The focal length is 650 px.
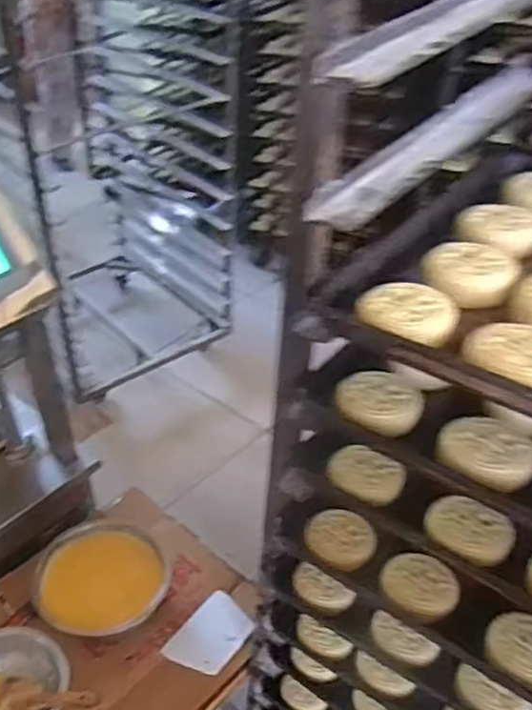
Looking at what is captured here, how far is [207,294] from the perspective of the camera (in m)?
2.507

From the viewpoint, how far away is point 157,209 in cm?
280.5

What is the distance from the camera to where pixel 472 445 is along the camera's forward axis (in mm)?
554

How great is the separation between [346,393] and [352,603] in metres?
0.285

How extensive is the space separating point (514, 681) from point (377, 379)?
312 millimetres

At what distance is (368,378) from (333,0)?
312 millimetres

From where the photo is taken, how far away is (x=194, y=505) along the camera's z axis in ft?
6.119

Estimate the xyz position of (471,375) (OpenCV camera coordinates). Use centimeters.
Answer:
(13.8, 1.9, 48.6)

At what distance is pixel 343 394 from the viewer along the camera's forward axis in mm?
609

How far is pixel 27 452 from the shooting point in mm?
1205

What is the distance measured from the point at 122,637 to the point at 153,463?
3.381 ft

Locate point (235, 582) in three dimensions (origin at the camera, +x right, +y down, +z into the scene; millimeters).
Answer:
(-57, 414, 1130)

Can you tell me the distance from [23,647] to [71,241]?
7.099 feet

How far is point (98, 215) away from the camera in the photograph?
279.7cm

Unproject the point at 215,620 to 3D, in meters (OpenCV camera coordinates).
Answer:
(-0.084, 0.442, 1.023)

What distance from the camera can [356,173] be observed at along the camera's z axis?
57.7 centimetres

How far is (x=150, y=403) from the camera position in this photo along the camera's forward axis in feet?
7.692
